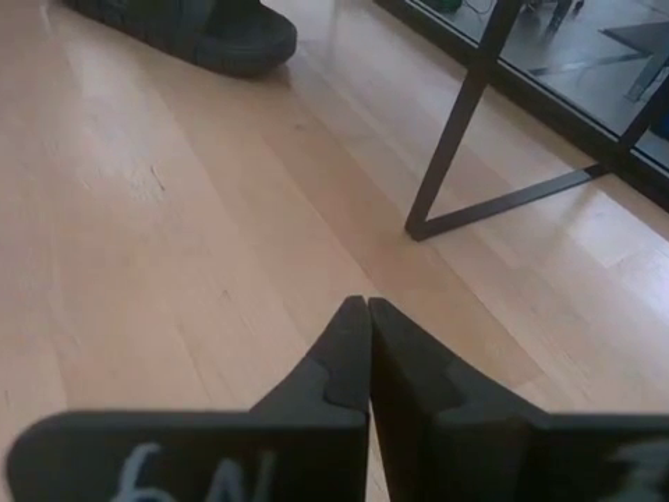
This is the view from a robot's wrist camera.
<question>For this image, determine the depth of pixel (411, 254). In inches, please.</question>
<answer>10.0</answer>
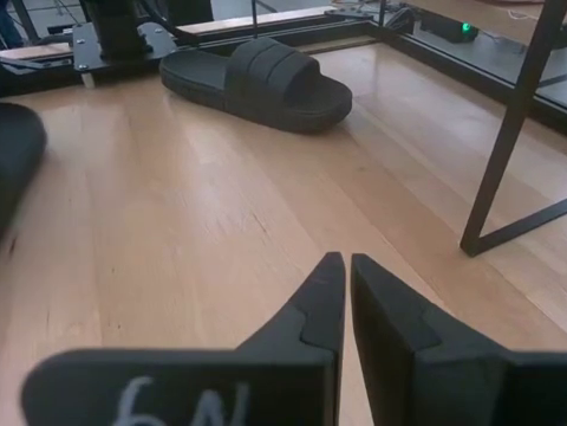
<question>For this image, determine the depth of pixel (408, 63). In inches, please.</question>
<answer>20.4</answer>
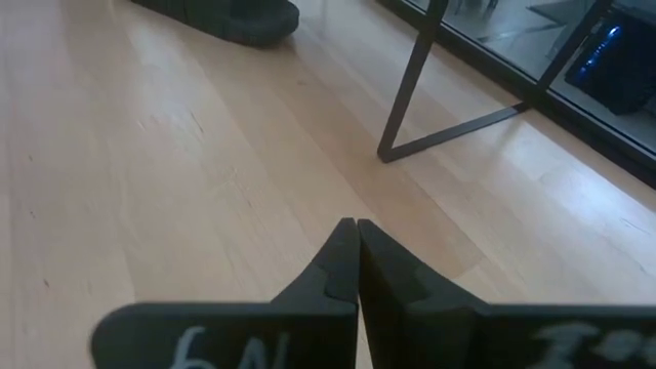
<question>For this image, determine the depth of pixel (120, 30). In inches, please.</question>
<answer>13.0</answer>
